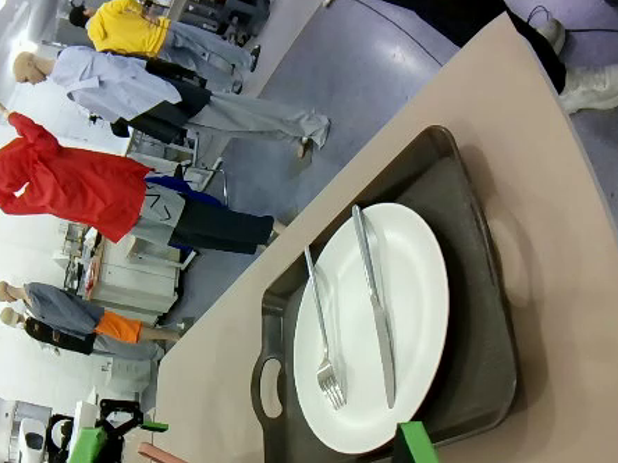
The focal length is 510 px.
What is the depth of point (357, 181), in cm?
61.0
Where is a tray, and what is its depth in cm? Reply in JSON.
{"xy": [472, 392], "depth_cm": 37.9}
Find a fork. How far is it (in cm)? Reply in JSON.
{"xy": [326, 378], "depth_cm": 54.4}
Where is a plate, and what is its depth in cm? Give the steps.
Position in the image: (407, 255)
Endpoints: (350, 452), (392, 204)
Span in pixels = √((392 - 350)² + (452 - 204)²) = 252 px
True span ≈ 25.2 cm
Depth = focal length · true span / span in pixels = 510 · 25.2 / 252 = 51.0 cm
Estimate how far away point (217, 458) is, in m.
0.85
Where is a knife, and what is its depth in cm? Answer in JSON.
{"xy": [386, 344], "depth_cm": 47.2}
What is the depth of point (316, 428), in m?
0.54
